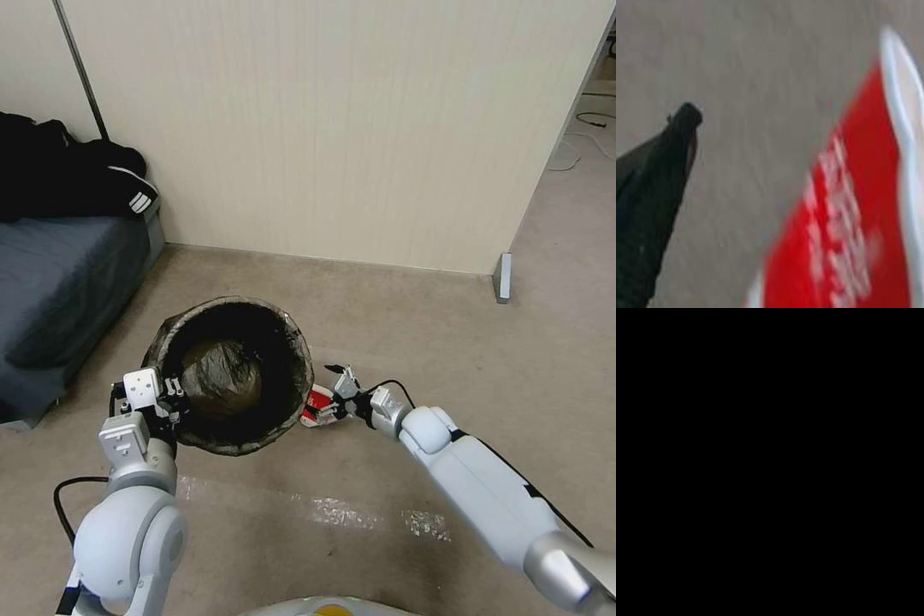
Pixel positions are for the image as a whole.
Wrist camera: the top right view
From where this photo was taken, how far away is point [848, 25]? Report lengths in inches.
Estimated at 11.4 in.
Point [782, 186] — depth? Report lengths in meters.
The camera is 0.233 m from point [782, 186].
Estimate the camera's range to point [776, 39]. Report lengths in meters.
Somewhere near 0.277 m.
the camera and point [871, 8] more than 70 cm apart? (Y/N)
N
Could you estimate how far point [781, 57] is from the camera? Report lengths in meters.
0.272 m, roughly.
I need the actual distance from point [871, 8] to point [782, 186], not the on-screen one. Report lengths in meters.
Around 0.116 m.
